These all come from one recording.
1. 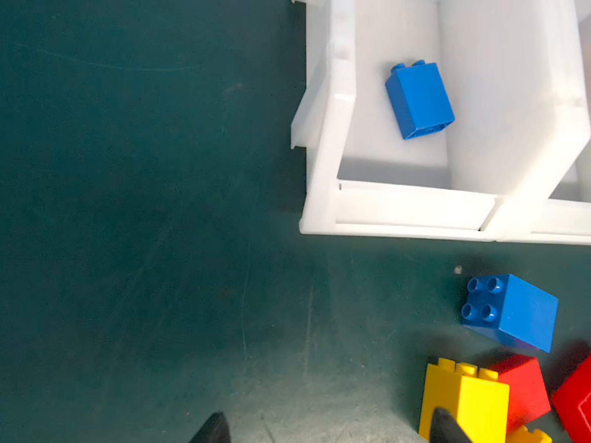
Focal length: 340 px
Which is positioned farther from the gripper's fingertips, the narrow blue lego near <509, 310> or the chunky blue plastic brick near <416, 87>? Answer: The chunky blue plastic brick
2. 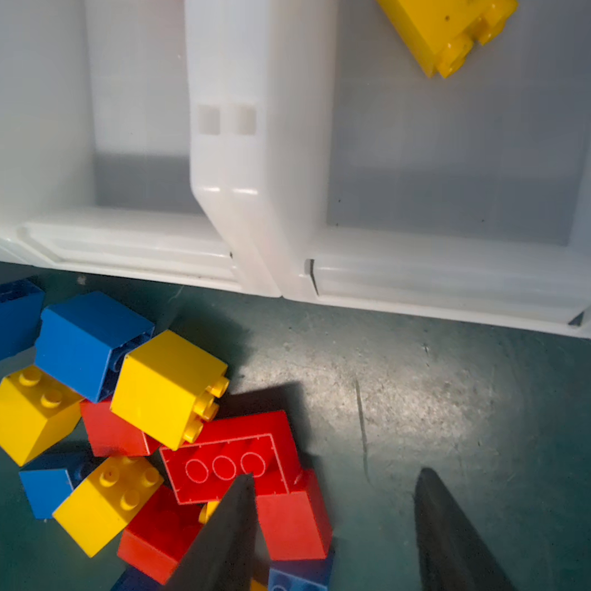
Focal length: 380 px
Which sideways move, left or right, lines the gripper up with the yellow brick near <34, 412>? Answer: Left
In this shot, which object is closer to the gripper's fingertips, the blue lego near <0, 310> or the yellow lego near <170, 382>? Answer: The yellow lego
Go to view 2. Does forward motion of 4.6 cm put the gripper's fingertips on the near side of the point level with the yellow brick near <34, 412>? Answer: Yep
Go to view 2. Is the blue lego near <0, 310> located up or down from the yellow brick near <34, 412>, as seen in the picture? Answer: Up
